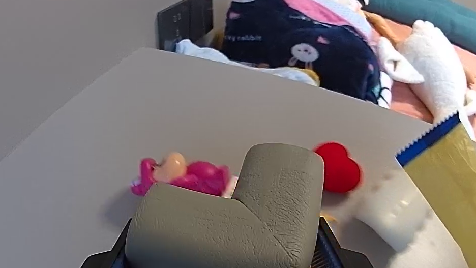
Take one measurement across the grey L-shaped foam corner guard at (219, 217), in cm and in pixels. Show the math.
True span ≈ 5.8 cm
Edges: (139, 204), (317, 233)
Span in pixels = sqrt((317 - 139)^2 + (233 - 204)^2) = 180 px
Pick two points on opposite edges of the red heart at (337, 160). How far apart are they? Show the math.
True span ≈ 4.5 cm
Edges: (333, 141), (346, 194)
Span in pixels = sqrt((346 - 333)^2 + (194 - 141)^2) = 55 px
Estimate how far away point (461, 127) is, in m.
0.145
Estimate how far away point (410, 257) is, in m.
0.201
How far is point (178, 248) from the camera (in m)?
0.088
